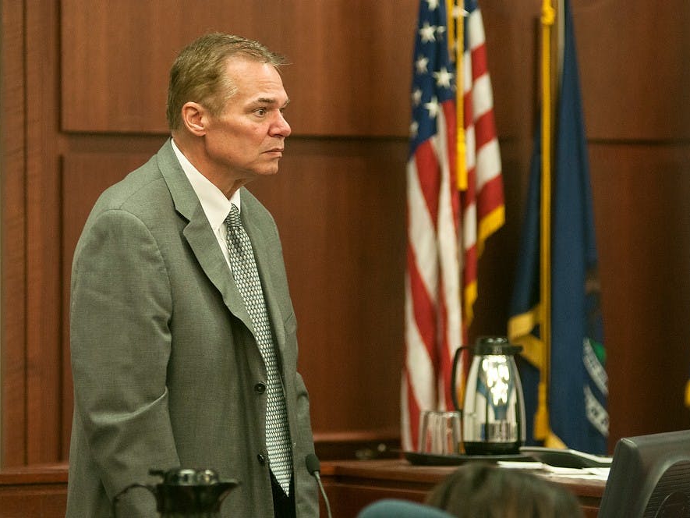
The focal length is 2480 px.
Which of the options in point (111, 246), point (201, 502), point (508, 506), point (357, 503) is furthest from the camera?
point (357, 503)

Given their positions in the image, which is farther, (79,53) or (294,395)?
(79,53)

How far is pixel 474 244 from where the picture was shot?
8507mm

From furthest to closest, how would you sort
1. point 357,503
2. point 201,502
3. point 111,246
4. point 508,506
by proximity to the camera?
1. point 357,503
2. point 111,246
3. point 201,502
4. point 508,506

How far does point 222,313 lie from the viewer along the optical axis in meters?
5.25

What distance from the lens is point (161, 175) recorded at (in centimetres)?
538

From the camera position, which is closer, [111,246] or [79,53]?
[111,246]

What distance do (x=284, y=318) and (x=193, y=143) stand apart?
476mm

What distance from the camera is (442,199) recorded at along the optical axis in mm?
8359

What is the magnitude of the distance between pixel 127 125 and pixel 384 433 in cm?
149

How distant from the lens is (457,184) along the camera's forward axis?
8.42 m

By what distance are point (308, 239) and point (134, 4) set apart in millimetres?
1082

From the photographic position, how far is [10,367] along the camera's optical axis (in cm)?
783

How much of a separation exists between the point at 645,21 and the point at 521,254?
4.06 feet

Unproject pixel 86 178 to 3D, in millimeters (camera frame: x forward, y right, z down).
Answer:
(8025, -839, -261)

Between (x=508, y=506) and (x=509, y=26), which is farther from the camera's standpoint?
(x=509, y=26)

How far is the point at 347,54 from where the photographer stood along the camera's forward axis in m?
8.63

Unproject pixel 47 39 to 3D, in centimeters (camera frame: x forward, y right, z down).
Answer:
(794, -95, -70)

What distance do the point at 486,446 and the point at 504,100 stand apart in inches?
89.4

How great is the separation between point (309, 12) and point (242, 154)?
315 centimetres

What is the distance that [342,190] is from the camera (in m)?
8.69

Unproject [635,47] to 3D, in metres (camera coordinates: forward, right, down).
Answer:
(9.33, 1.09, -0.80)

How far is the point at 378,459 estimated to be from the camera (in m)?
8.58
